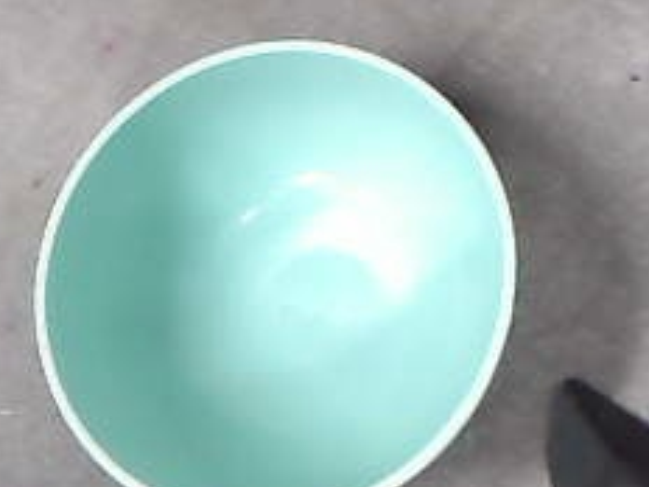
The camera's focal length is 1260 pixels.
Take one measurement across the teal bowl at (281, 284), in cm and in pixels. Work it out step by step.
Actual size ≈ 11.9 cm
Edges: (98, 465), (454, 109)
Size in pixels = √((454 − 98)² + (465 − 109)²) = 503 px
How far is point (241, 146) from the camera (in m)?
0.35
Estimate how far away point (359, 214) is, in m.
0.36
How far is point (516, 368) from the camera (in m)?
0.33
